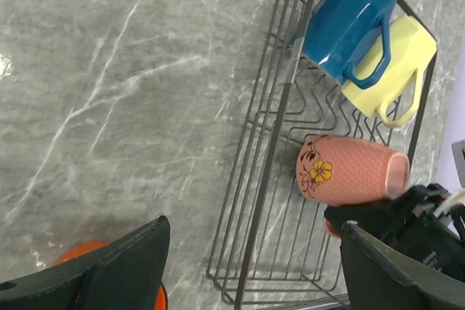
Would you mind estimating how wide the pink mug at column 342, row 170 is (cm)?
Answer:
My estimate is 7.1 centimetres.
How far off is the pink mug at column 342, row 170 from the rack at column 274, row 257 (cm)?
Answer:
Straight line: 19.2 centimetres.
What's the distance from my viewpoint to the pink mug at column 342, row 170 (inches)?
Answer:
Maybe 14.2 inches.
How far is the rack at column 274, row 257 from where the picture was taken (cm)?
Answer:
Approximately 49.5 centimetres.
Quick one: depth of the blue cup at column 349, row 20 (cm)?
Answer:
Somewhere near 34.9 centimetres.
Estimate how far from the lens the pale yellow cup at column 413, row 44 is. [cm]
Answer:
Roughly 38.5 centimetres from the viewpoint.
